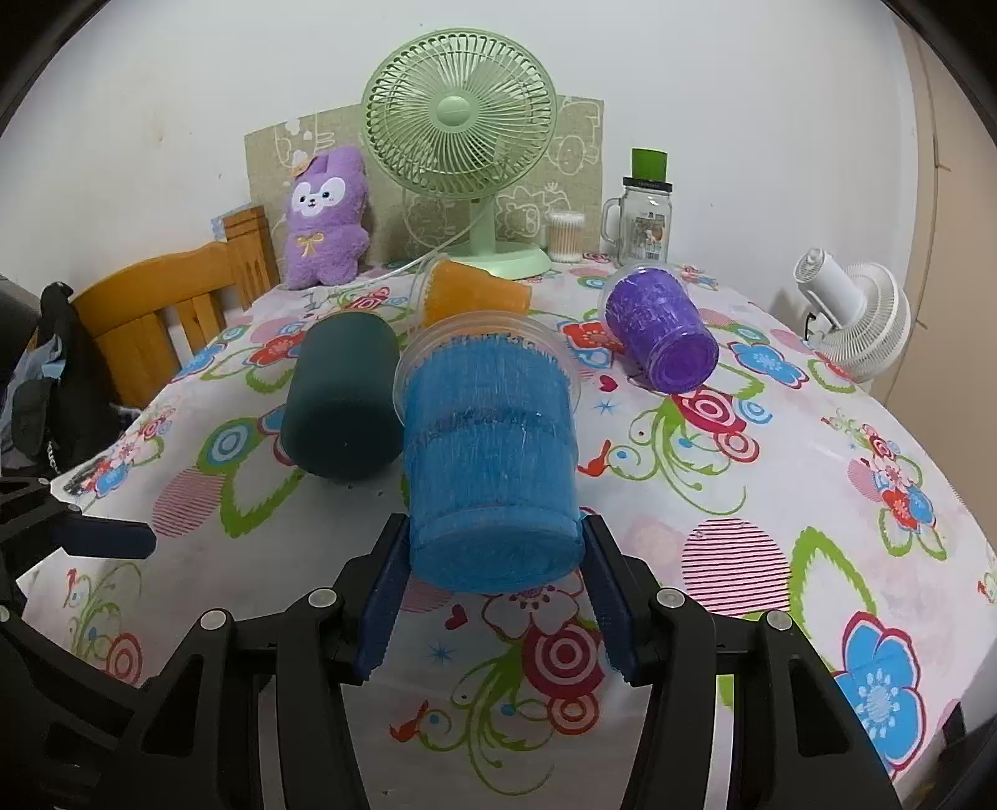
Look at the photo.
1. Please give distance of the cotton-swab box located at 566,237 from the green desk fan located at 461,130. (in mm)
250 millimeters
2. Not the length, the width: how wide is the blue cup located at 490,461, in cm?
6 centimeters
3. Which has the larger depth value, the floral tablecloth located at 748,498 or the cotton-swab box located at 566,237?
the cotton-swab box
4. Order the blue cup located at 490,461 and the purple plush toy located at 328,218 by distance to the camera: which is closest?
the blue cup
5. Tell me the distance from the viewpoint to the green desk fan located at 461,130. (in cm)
31 centimeters
